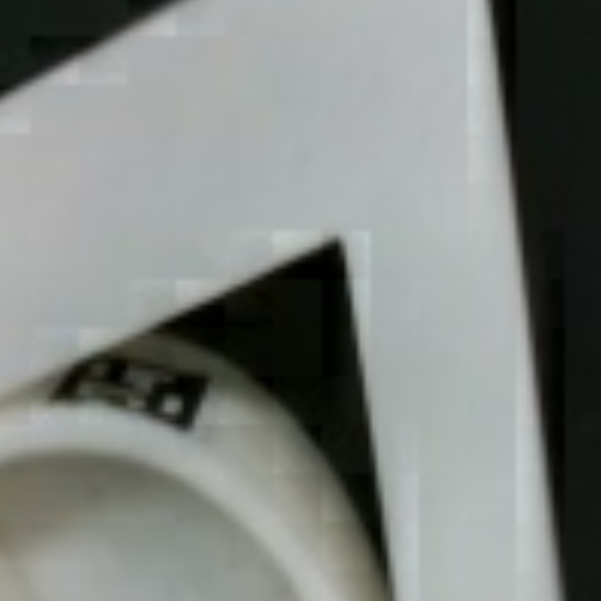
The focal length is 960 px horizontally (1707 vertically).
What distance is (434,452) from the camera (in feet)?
0.393

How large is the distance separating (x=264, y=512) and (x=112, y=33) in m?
0.051

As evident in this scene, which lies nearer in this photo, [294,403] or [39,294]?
[39,294]

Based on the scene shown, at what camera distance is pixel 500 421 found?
119 millimetres

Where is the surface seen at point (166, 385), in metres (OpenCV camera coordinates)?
(-0.019, 0.007, 0.133)

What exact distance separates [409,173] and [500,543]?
0.095 ft

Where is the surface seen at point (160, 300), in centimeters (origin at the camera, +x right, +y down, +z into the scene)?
(-1.7, 0.0, 11.9)

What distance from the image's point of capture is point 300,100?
0.378 ft

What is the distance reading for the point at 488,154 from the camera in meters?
0.115

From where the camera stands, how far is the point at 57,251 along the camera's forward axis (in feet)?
0.391

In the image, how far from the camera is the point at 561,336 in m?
0.147

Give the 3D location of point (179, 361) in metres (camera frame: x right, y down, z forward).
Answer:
(-0.018, 0.005, 0.142)

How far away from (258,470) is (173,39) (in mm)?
34

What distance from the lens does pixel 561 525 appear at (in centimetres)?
15.0

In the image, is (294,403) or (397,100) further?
(294,403)

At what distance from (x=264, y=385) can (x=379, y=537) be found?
0.022m

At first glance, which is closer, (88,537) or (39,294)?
(39,294)

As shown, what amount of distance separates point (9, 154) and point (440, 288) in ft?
0.175

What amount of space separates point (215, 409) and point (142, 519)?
2.1 cm

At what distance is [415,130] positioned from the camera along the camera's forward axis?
115 mm

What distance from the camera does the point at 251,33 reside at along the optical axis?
11.5 centimetres
